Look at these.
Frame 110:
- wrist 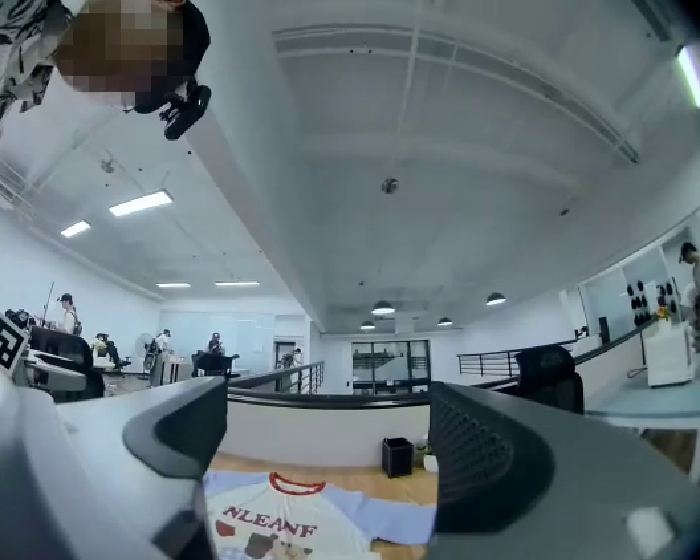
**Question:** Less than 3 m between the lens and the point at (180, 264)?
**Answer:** no

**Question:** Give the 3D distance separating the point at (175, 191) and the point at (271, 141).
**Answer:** around 2.59 m

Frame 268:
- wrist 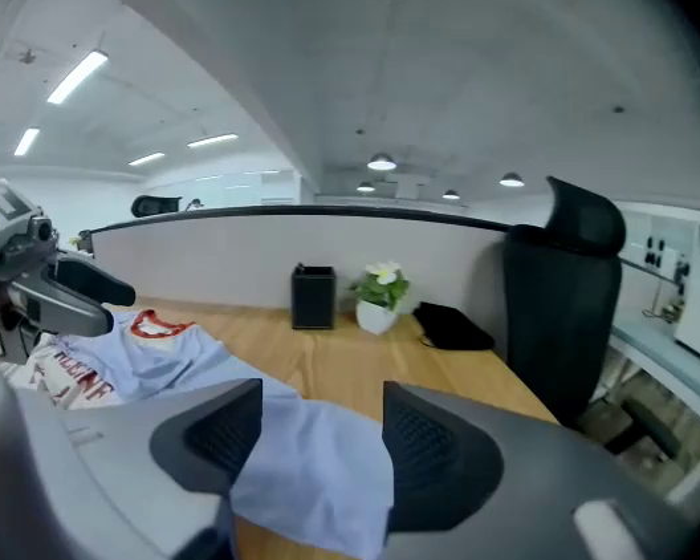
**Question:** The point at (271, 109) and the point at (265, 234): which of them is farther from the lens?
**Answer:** the point at (271, 109)

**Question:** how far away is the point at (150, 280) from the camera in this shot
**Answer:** around 0.44 m

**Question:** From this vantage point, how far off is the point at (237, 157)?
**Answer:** around 4.18 m

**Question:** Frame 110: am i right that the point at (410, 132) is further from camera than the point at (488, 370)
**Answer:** no

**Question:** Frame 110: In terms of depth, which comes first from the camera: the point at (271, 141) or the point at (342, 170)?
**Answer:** the point at (271, 141)

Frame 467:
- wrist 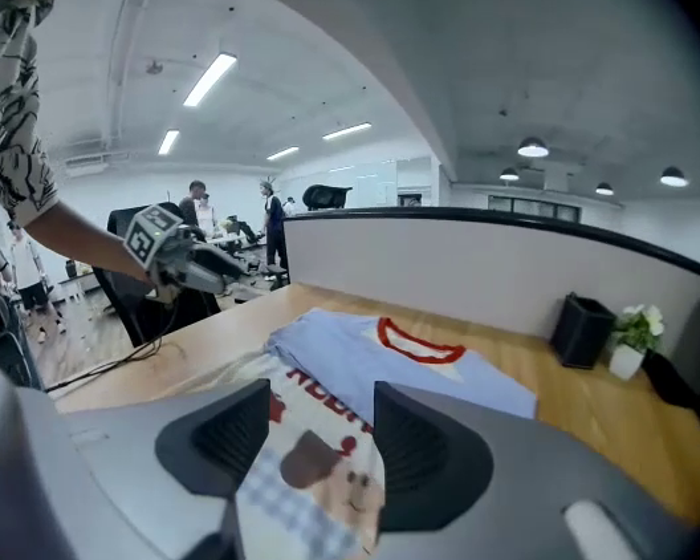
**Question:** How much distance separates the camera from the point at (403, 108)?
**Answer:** around 1.77 m

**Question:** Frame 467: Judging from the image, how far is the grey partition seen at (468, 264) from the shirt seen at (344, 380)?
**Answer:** around 0.37 m

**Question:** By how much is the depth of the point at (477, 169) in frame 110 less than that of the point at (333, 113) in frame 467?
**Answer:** 1.47 m

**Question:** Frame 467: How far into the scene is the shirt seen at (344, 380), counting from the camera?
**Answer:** around 0.29 m

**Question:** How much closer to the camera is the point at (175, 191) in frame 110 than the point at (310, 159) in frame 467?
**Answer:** 3.07 m

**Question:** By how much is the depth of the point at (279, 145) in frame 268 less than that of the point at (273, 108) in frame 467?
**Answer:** 0.88 m

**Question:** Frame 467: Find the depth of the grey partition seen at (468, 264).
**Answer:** around 0.43 m

